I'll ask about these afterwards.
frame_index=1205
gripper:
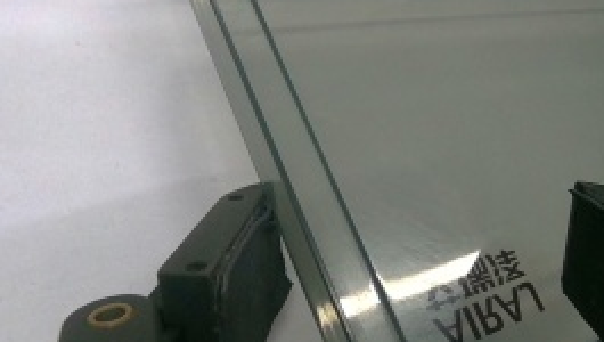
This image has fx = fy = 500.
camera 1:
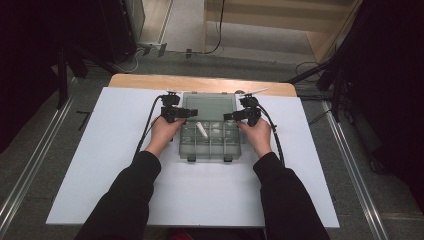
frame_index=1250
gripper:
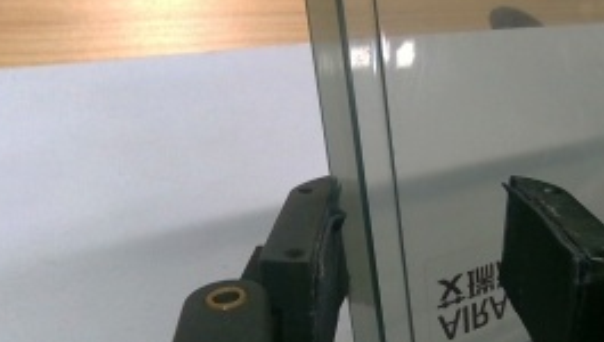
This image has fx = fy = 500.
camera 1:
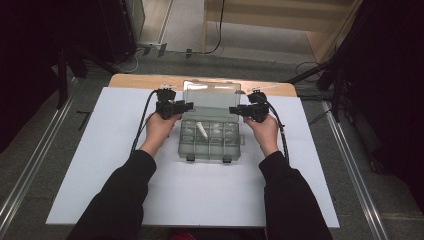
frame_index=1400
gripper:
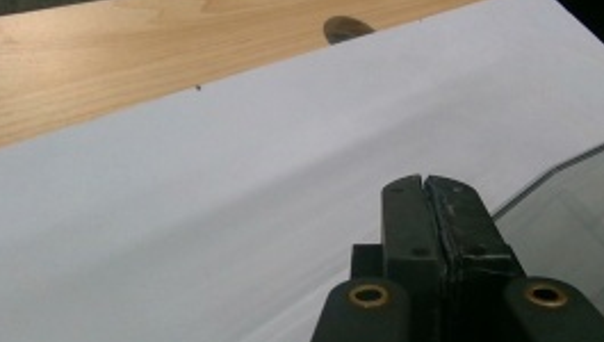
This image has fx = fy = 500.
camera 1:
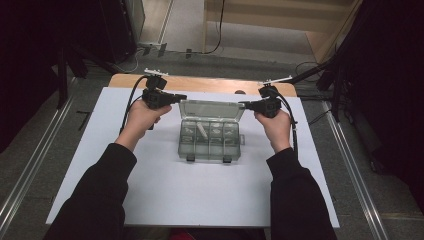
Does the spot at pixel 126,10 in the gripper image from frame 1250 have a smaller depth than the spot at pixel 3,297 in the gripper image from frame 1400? no
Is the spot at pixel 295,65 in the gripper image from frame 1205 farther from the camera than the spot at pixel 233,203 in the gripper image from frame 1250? no
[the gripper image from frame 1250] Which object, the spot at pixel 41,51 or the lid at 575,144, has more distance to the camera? spot at pixel 41,51
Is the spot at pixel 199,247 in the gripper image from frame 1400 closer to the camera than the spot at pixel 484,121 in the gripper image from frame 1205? no
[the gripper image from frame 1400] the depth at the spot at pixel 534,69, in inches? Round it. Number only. 16
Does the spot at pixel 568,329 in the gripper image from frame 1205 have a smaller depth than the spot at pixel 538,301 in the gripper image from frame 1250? no
